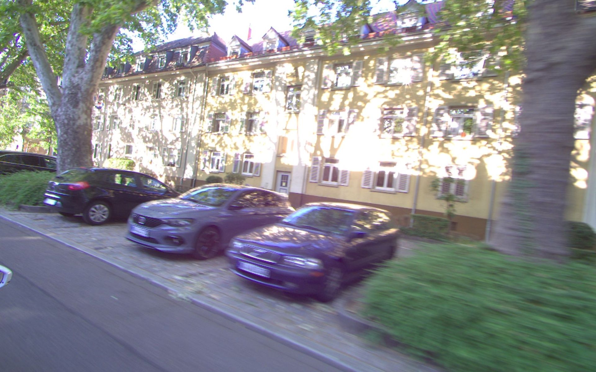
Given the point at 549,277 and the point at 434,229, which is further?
the point at 434,229

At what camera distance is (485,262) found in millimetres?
3868

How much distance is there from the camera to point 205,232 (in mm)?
5750

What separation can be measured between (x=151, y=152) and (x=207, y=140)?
24.5 ft

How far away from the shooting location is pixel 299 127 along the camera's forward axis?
20.1 m

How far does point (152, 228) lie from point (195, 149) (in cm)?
2059

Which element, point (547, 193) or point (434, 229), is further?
point (434, 229)

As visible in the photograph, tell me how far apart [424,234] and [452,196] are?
189cm

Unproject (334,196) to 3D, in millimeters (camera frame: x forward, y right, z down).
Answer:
(18711, 2130, 120)

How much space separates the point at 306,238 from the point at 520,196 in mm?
3006

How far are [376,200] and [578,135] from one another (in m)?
13.4

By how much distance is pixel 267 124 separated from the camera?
71.3 feet

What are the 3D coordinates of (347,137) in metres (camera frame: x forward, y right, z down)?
(18.47, 2.89, -3.31)

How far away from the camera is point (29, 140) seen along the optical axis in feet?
142

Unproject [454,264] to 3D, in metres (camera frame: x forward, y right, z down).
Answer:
(3.97, 2.02, 0.88)

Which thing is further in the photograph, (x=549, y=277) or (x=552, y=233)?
(x=552, y=233)

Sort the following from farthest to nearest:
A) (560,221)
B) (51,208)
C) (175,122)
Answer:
(175,122)
(51,208)
(560,221)

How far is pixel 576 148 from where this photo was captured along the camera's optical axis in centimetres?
397

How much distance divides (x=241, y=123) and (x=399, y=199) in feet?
41.9

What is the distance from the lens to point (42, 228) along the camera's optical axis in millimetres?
6983

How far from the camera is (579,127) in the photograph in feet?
13.1

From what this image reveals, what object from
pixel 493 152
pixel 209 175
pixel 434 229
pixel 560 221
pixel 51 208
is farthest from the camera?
pixel 209 175

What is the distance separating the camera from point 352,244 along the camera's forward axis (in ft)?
16.3
